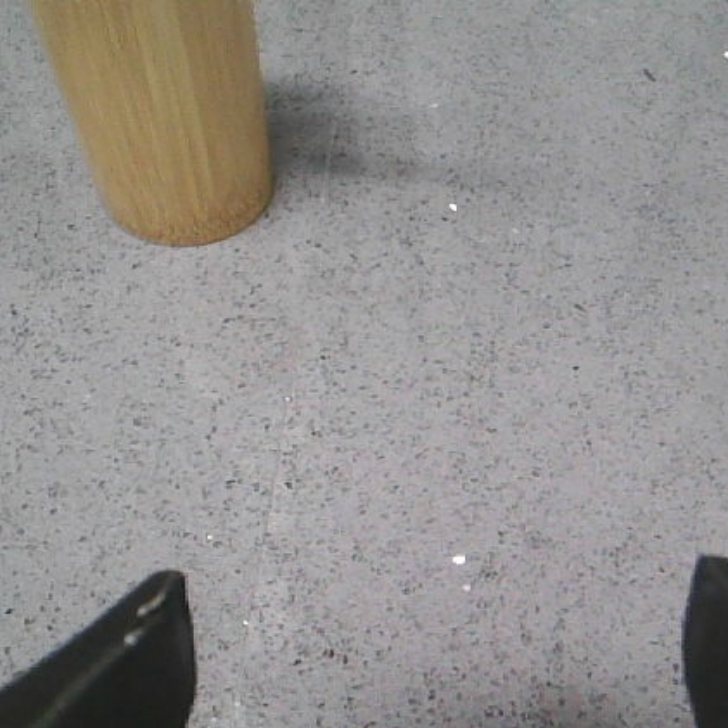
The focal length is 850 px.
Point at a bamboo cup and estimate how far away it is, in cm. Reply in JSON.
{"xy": [159, 78], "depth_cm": 30.3}
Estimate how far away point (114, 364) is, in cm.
34.6
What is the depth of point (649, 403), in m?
0.356
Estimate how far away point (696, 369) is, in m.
0.368
